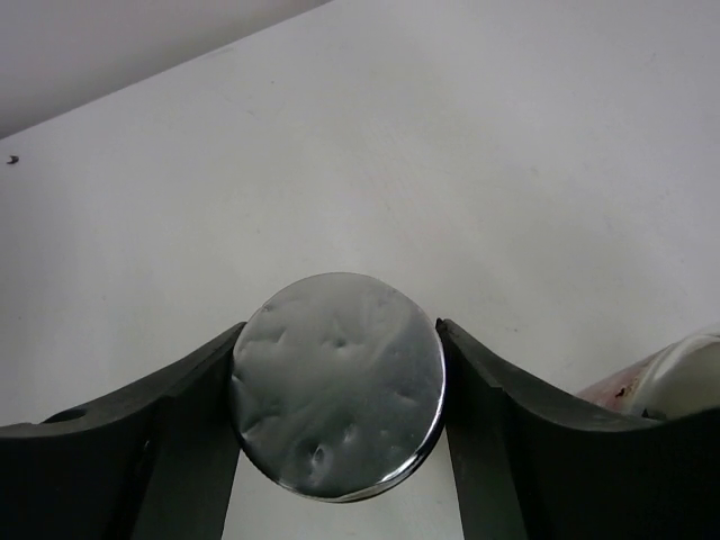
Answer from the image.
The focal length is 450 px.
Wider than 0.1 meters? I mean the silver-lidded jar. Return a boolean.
False
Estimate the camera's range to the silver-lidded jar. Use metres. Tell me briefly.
About 0.105 meters.
